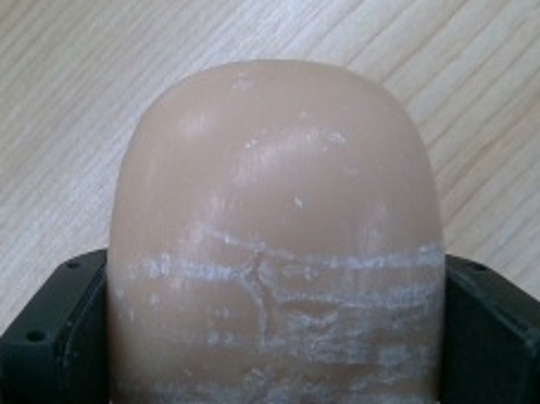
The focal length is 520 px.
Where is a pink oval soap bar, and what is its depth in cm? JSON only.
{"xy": [277, 250], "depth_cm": 6.9}
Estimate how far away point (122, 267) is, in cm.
7.8
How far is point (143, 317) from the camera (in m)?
0.075
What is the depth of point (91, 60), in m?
0.133
